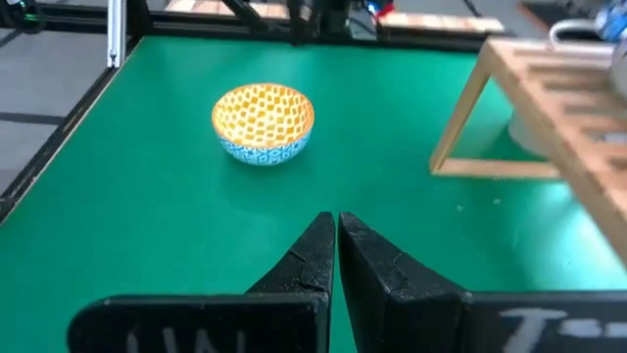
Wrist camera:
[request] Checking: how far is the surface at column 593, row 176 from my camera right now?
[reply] Roughly 0.178 meters.
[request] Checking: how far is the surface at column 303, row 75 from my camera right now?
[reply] Roughly 0.547 meters.
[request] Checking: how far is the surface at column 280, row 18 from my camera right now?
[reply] Roughly 0.674 meters.
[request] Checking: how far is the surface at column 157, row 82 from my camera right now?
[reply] Roughly 0.505 meters.
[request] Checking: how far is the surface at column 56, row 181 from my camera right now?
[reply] Roughly 0.358 meters.
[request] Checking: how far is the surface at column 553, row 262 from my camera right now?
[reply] Roughly 0.332 meters.
